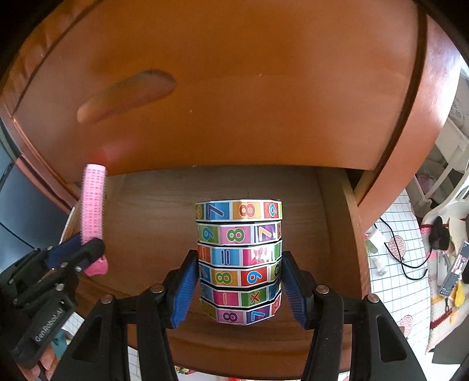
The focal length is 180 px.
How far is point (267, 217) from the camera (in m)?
0.091
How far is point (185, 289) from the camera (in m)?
0.082
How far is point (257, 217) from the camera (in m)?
0.089
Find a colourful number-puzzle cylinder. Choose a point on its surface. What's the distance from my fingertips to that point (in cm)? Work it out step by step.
Where the fingertips would meet: pixel (236, 251), depth ≈ 12.9 cm
Colourful number-puzzle cylinder: pixel (239, 258), depth ≈ 8.7 cm
Ahead = object depth - fingertip depth = 8.7 - 12.9 = -4.2 cm
Right of the fingertips ≈ 0.1 cm
Down from the fingertips ≈ -0.8 cm
Total distance = sqrt(ahead^2 + right^2 + down^2) = sqrt((-4.2)^2 + 0.1^2 + (-0.8)^2) = 4.3 cm
